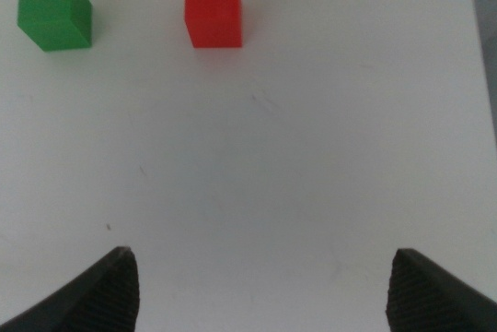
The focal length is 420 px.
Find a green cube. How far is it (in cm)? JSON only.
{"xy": [56, 22], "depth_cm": 39.1}
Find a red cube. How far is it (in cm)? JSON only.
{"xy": [214, 22], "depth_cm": 38.2}
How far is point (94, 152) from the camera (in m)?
0.41
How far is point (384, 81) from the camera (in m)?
0.42
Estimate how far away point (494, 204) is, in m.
0.39
